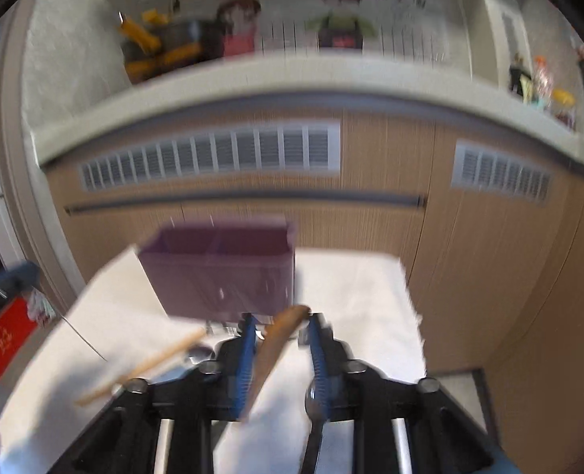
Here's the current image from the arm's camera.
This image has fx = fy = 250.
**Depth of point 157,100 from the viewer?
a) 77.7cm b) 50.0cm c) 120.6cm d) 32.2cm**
d

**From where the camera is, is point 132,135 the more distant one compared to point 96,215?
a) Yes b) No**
b

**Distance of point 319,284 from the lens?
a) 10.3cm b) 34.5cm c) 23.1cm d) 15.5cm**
b

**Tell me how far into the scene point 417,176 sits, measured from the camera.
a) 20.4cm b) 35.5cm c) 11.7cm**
b

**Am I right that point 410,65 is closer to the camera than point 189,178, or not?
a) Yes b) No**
a

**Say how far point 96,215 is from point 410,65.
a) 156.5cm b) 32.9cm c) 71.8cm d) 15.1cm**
c

